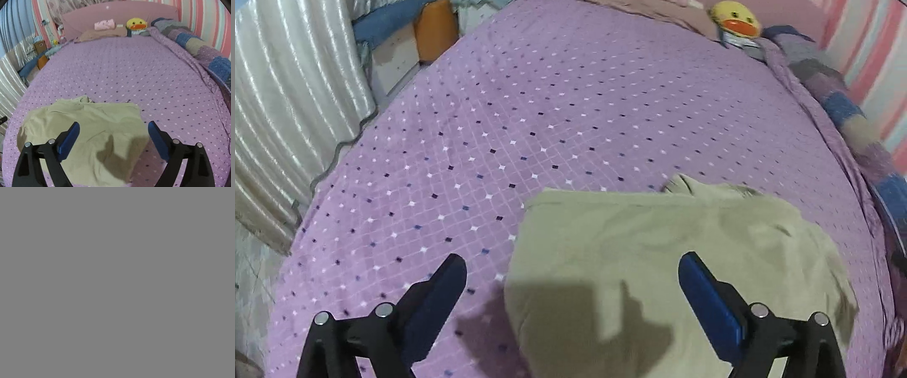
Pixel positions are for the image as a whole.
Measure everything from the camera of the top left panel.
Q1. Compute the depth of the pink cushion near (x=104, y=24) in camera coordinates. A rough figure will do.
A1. 108 cm

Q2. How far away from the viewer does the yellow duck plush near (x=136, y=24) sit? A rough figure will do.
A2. 103 cm

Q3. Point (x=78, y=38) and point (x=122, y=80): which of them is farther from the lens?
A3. point (x=78, y=38)

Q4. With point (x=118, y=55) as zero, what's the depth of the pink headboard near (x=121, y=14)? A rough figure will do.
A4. 40 cm

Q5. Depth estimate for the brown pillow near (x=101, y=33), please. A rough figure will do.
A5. 110 cm

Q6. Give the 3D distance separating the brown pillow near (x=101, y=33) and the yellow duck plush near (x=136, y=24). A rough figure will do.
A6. 51 cm

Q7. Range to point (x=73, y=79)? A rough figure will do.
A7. 53 cm

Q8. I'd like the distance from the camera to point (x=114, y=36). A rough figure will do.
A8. 105 cm

